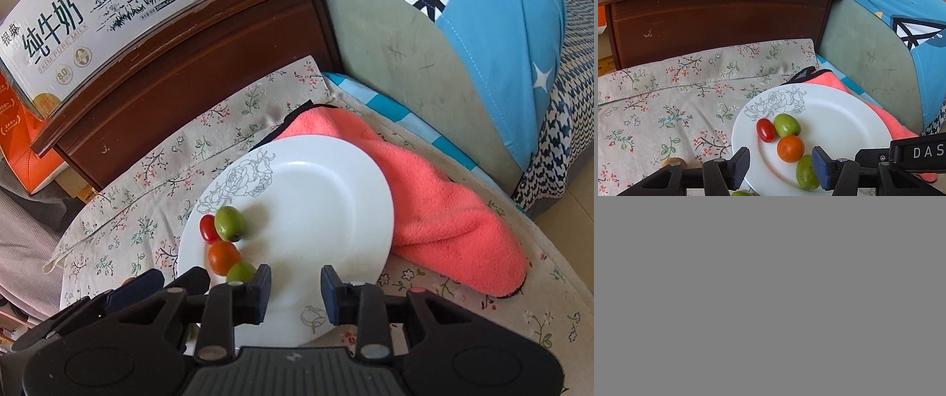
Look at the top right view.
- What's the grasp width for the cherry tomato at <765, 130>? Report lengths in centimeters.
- About 2.1 cm across.
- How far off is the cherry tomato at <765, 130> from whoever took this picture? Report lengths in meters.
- The cherry tomato at <765, 130> sits about 0.229 m away.
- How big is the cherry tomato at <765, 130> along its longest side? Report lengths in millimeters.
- My estimate is 30 mm.
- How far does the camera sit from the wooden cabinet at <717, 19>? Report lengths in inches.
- Approximately 12.2 in.
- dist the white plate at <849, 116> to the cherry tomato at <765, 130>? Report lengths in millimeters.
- Somewhere around 126 mm.
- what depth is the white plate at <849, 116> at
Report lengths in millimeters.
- Approximately 279 mm.
